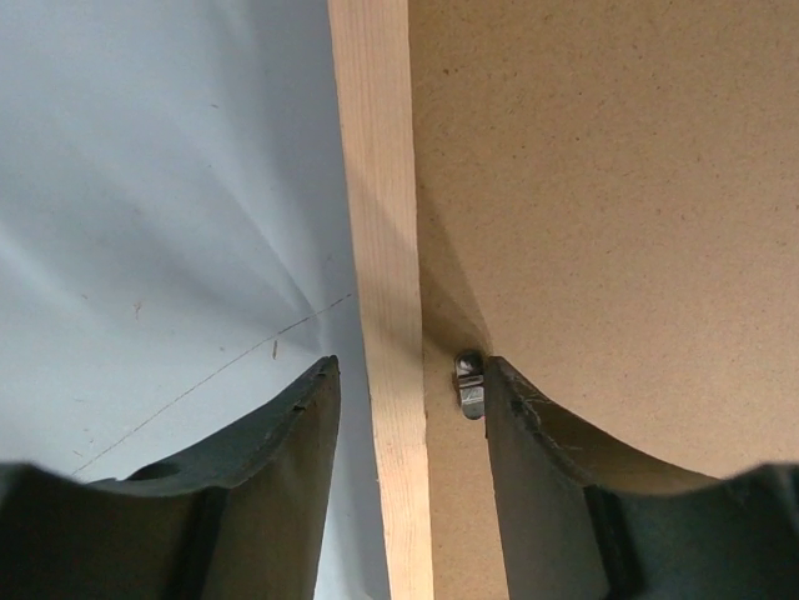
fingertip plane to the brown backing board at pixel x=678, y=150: 2.8cm
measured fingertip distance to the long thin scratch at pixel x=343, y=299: 2.7cm
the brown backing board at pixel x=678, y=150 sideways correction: 6.4cm right
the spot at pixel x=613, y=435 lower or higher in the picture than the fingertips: lower
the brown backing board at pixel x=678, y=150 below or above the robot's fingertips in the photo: above
